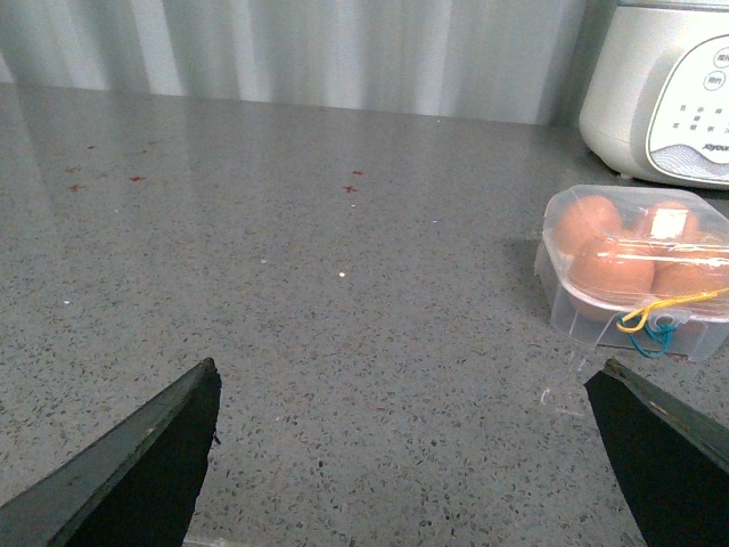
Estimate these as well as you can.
end effector lateral offset to the box near x=638, y=268 (cm; count right as positive) ... +14
the box near x=638, y=268 along-axis offset from the fingertips (cm) ... 14
